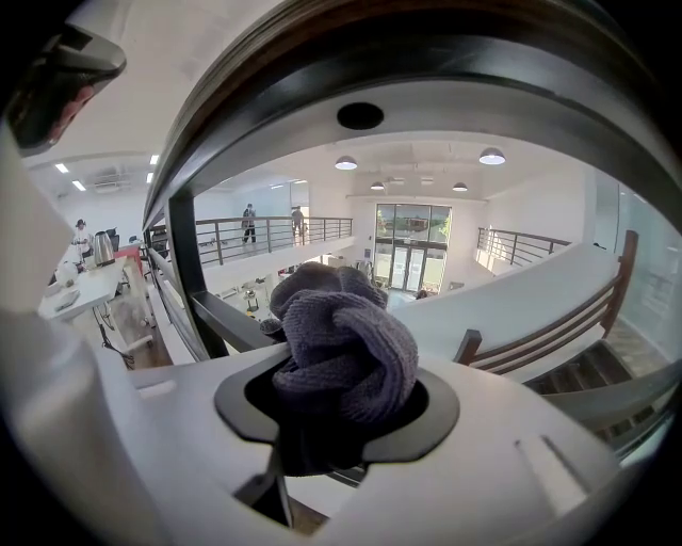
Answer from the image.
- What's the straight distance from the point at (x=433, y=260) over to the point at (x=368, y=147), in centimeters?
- 409.1 cm
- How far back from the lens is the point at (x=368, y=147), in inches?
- 135.1 in
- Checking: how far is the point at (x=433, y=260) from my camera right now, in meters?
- 5.079 m
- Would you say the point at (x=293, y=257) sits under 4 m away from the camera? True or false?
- True
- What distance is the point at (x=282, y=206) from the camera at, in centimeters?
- 433.9 cm
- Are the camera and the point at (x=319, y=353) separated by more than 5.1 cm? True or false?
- True
